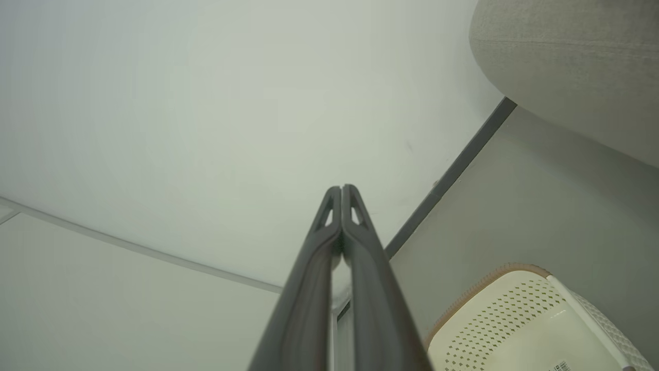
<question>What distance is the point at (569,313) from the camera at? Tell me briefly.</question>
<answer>The camera depth at the point at (569,313) is 430 mm.</answer>
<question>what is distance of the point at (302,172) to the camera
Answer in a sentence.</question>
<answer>Seen from the camera, the point at (302,172) lies at a depth of 805 mm.</answer>
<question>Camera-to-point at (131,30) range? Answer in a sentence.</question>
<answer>The range from the camera to the point at (131,30) is 558 mm.</answer>
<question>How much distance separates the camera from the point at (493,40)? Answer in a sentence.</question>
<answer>In camera coordinates, the point at (493,40) has a depth of 373 mm.</answer>
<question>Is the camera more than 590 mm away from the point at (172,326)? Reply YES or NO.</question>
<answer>YES</answer>
